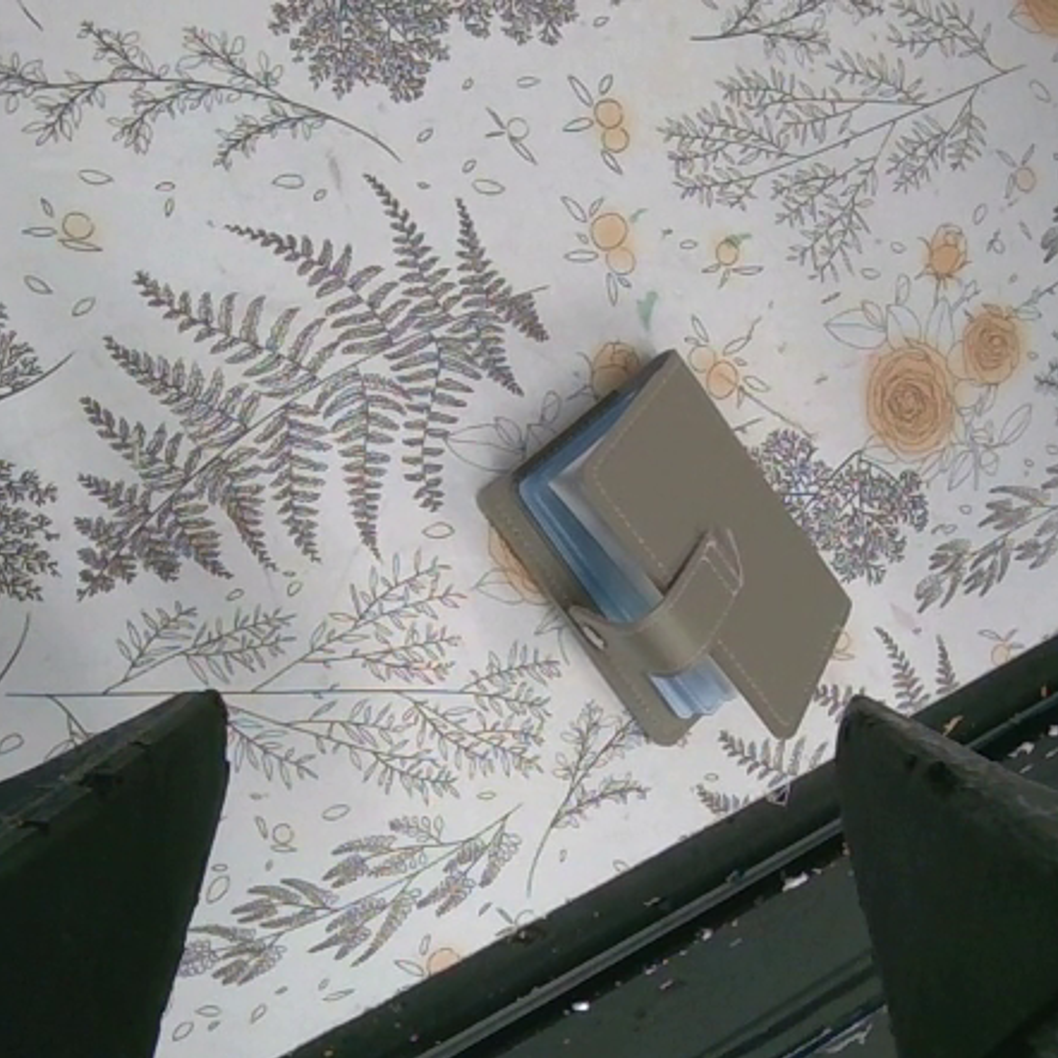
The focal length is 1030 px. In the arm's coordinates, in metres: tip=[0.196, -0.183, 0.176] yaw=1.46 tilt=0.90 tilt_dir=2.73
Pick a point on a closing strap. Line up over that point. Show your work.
Closing strap: at (657, 645)
Where the gripper would land: (337, 632)
Error right in the image: about 0.080 m
Error up in the image: about -0.001 m
Image right, in the arm's axes = (cos(yaw), sin(yaw)) = (cos(1.46), sin(1.46)) = (0.111, 0.994)
Image up, in the arm's axes = (-sin(yaw), cos(yaw)) = (-0.994, 0.111)
Move = error right * image right + error up * image up = 0.080 * (0.111, 0.994) + (-0.001) * (-0.994, 0.111) = (0.010, 0.079) m
Goal = tip + move = (0.196, -0.183) + (0.010, 0.079) = (0.206, -0.104) m
Distance to move = sqrt(0.010^2 + 0.079^2) = 0.080 m
Lined up before the move (within 0.02 m)? 0.080 >= 0.02, so no
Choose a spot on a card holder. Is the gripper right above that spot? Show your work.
Card holder: at (748, 611)
Where the gripper would land: (337, 632)
Error right in the image: about 0.114 m
Error up in the image: about 0.007 m
Image right, in the arm's axes = (cos(yaw), sin(yaw)) = (cos(1.46), sin(1.46)) = (0.111, 0.994)
Image up, in the arm's axes = (-sin(yaw), cos(yaw)) = (-0.994, 0.111)
Move = error right * image right + error up * image up = 0.114 * (0.111, 0.994) + 0.007 * (-0.994, 0.111) = (0.006, 0.114) m
Goal = tip + move = (0.196, -0.183) + (0.006, 0.114) = (0.202, -0.069) m
Distance to move = sqrt(0.006^2 + 0.114^2) = 0.114 m
Lined up (within 0.02 m)? 0.114 >= 0.02, so no
